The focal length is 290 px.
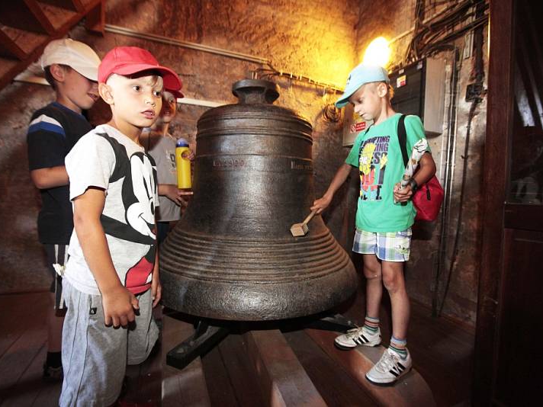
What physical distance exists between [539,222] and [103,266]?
5.22ft

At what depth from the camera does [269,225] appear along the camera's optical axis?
1547 mm

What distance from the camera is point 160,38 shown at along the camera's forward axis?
115 inches

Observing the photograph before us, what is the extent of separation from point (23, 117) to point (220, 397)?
2872 mm

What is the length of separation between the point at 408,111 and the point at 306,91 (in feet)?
4.61

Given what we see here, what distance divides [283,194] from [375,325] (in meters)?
0.98

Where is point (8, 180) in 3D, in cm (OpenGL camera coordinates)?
(-239, 21, -262)

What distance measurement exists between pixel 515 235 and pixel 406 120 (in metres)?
0.73

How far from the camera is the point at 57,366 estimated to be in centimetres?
168

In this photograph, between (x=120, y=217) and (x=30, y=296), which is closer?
(x=120, y=217)

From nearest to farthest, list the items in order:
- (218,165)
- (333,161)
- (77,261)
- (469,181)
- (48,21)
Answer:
(77,261)
(218,165)
(48,21)
(469,181)
(333,161)

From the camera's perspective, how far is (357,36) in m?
3.82

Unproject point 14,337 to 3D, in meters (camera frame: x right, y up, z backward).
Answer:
(-1.86, -0.96, -2.08)

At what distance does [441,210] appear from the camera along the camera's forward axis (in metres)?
2.62

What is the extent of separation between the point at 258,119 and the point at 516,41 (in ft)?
3.83

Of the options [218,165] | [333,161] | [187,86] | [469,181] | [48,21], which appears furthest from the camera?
[333,161]

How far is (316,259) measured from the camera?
1.54m

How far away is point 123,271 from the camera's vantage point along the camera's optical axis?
111 centimetres

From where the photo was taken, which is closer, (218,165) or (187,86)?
(218,165)

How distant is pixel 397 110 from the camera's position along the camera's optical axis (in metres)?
2.77

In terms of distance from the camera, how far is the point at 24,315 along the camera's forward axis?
7.75 ft

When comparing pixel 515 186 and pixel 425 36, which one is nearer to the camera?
pixel 515 186

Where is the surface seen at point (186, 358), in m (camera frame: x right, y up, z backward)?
(-0.43, -0.78, -1.45)
